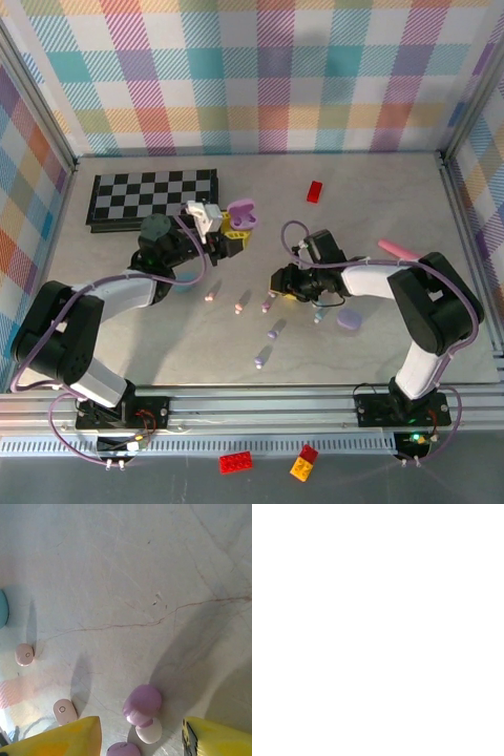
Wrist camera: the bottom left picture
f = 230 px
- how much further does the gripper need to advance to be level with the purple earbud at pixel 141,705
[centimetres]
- 0.7 centimetres along the approach axis.
